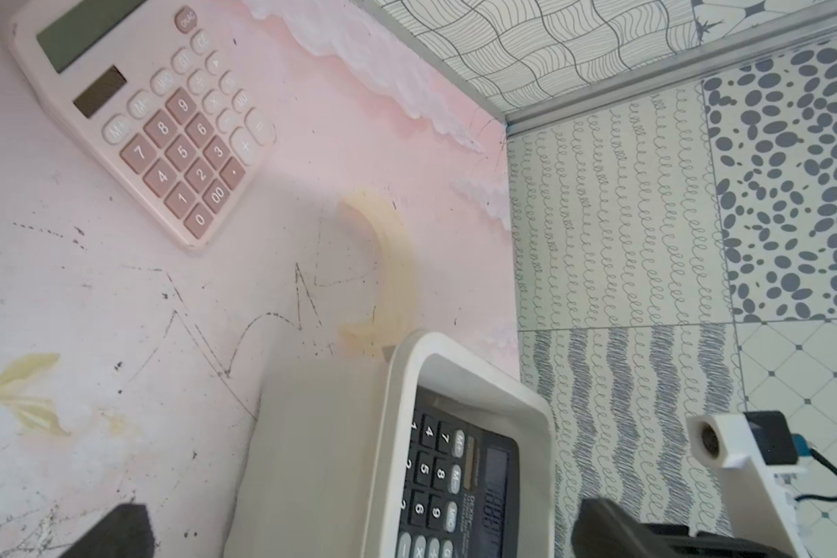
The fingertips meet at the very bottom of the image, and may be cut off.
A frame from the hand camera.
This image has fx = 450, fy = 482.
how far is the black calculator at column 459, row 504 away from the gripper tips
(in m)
The fingertips are 0.242 m from the black calculator at column 459, row 504.
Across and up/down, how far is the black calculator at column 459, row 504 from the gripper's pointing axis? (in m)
The in-plane displacement from the gripper axis to the black calculator at column 459, row 504 amounts to 0.065 m to the right and 0.183 m down.
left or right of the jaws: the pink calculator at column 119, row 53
Left!
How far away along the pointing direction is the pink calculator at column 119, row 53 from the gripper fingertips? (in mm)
The pink calculator at column 119, row 53: 211 mm.
